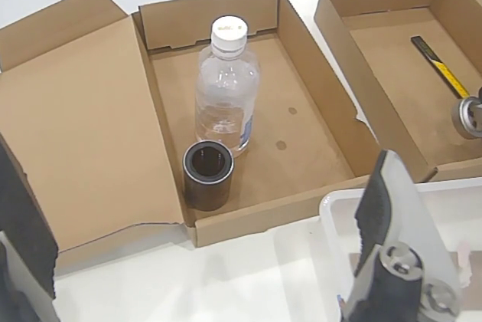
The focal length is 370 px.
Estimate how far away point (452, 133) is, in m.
0.463
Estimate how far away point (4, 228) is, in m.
0.091
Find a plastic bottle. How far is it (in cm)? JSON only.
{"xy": [226, 87], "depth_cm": 33.8}
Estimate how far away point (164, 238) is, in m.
0.396
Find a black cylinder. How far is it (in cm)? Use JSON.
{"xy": [206, 175], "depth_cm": 39.0}
